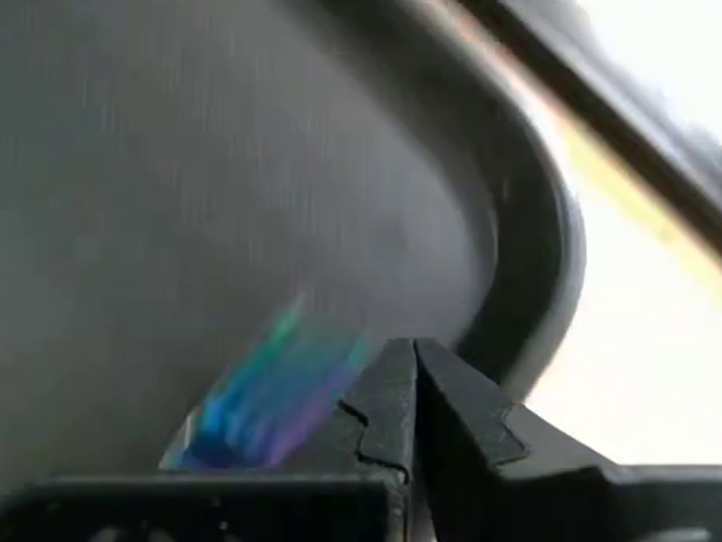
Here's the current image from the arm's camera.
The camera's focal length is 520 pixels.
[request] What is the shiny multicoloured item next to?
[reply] It's next to the gripper jaws, on their left.
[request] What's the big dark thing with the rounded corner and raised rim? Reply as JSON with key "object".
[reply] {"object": "tray"}
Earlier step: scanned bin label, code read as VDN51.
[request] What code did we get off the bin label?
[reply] VDN51
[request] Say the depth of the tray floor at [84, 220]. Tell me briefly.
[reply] It's about 14.2 cm away.
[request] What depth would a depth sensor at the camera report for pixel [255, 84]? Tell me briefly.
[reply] Close to 16.9 cm.
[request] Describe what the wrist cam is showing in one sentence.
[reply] A blurry close-up of closed black gripper jaws over a dark grey tray, with a shiny blue, green and purple item beside them and a bright surface to the right.
